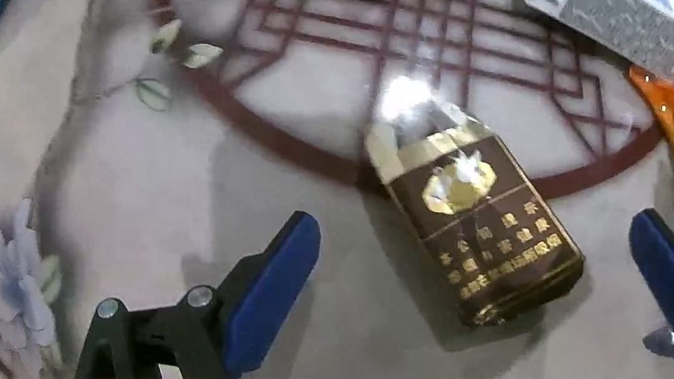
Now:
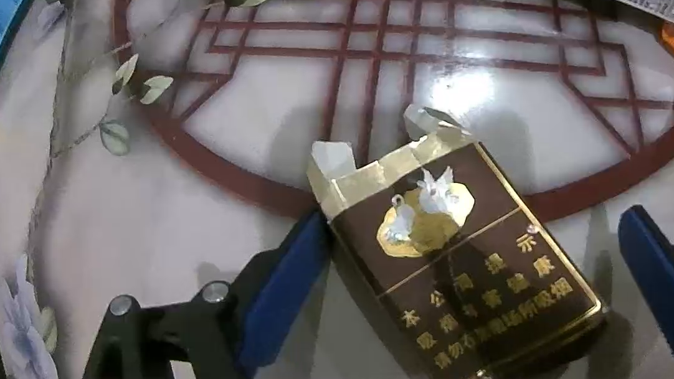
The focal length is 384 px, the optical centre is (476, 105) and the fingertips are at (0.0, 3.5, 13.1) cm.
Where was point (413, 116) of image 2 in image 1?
[446, 110]
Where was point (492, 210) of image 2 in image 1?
[507, 184]
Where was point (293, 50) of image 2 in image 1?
[339, 42]
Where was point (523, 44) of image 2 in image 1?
[523, 66]
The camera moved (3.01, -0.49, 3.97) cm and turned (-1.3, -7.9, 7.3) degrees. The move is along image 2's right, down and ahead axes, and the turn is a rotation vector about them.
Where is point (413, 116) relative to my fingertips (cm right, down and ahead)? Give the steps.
Match in image 1: (446, 110)
Lens distortion: small
Without the rotation = (446, 110) rotated by (1.3, 7.9, -7.3) degrees = (499, 102)
Parallax in x = 499 - 413 = 86 px
Pixels from centre = 499 - 476 = 23 px
Depth = (focal length * move right - pixels from centre * move ahead) / parallax = (384 * 3.01 - 23 * 3.97) / 86 = (1155.84 - 91.31) / 86 = 1064.53 / 86 = 12.4 cm
Right of the camera = (x - centre x) * depth / focal length = (413 - 476) * 12.4 / 384 = -2.0 cm
Down from the camera = (y - centre y) * depth / focal length = (116 - 105) * 12.4 / 384 = 0.4 cm
From the fingertips = (right, down, depth) - fingertips = (-2.0, 0.4, 12.4) - (0.0, 3.5, 13.1) = (-2.0, -3.1, -0.7) cm
Between the fingers? no
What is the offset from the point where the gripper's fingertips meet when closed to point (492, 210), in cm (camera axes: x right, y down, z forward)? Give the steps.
Match in image 1: (507, 184)
Lens distortion: small
Without the rotation = (507, 184) rotated by (1.3, 7.9, -7.3) degrees = (570, 169)
Parallax in x = 570 - 492 = 78 px
Pixels from centre = 570 - 476 = 94 px
Depth = (focal length * move right - pixels from centre * move ahead) / parallax = (384 * 3.01 - 94 * 3.97) / 78 = (1155.84 - 373.18) / 78 = 782.66 / 78 = 10.0 cm
Right of the camera = (x - centre x) * depth / focal length = (492 - 476) * 10.0 / 384 = 0.4 cm
Down from the camera = (y - centre y) * depth / focal length = (210 - 105) * 10.0 / 384 = 2.7 cm
From the fingertips = (right, down, depth) - fingertips = (0.4, 2.7, 10.0) - (0.0, 3.5, 13.1) = (0.4, -0.8, -3.1) cm
Between the fingers? maybe
